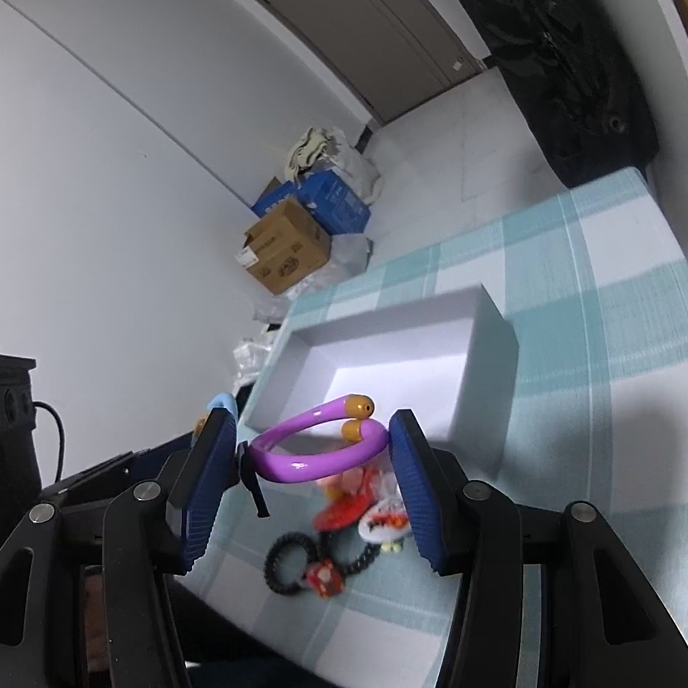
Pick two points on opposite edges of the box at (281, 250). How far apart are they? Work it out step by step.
Actual span ≈ 28.7 cm
Opposite edges: (254, 276), (314, 221)
Span in pixels = sqrt((314 - 254)^2 + (276 - 221)^2) = 81 px
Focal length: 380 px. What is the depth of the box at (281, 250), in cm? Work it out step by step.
Depth = focal length * actual span / span in pixels = 380 * 28.7 / 81 = 134.6 cm
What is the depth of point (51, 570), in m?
0.04
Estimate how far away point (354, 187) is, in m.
1.55
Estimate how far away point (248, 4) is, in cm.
178.3
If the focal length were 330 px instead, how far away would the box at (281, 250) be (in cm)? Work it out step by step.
Depth = focal length * actual span / span in pixels = 330 * 28.7 / 81 = 116.9 cm
